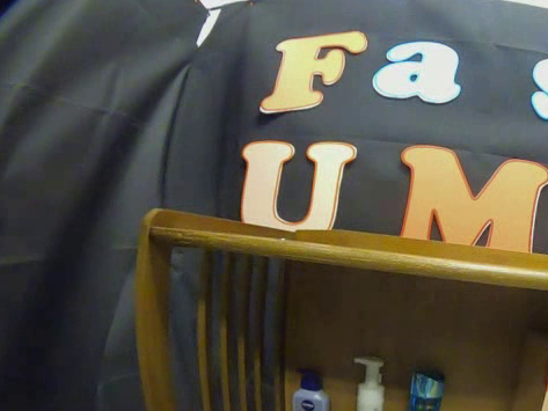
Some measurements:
Given 20 centimeters, is the spot at pixel (533, 380) nearer the camera than that?

no

whether the spot at pixel (388, 404) is farther from the viewer than the spot at pixel (543, 276)

yes

Find the depth of the spot at pixel (169, 387). No need to be exact.

37 centimeters

For the spot at pixel (448, 136) and the spot at pixel (439, 403), whose distance to the camera is larger?

the spot at pixel (448, 136)

What is the distance between the camera and the spot at pixel (260, 336)? No need to be exact.

57 centimeters

